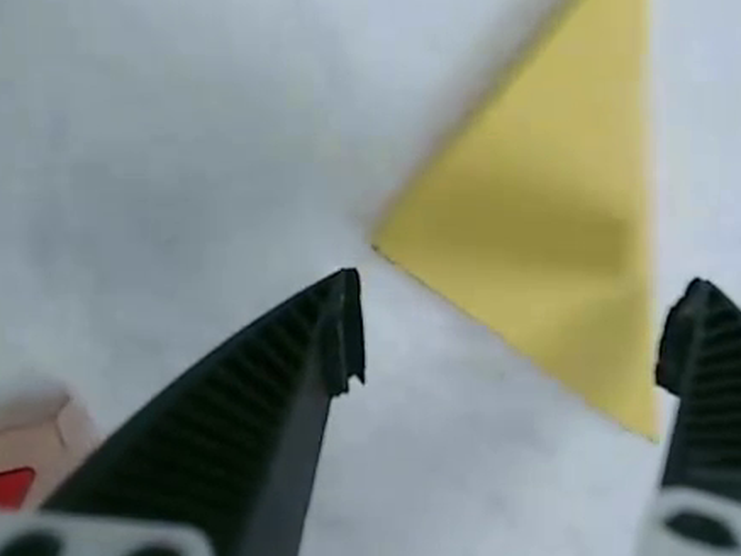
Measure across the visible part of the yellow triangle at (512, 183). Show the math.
Real size ~ 4.5 cm
Opposite edges: (404, 186), (652, 181)
Apparent size = sqrt((652 - 404)**2 + (186 - 181)**2) = 248 px
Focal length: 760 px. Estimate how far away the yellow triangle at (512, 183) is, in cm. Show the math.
Distance from the camera = focal length * real size / apparent size = 760 * 4.5 / 248 = 13.8 cm
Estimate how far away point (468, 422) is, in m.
0.161
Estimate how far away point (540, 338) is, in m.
0.152
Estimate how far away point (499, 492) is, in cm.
16.7
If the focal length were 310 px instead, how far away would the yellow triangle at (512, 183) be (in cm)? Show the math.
Distance from the camera = focal length * real size / apparent size = 310 * 4.5 / 248 = 5.6 cm
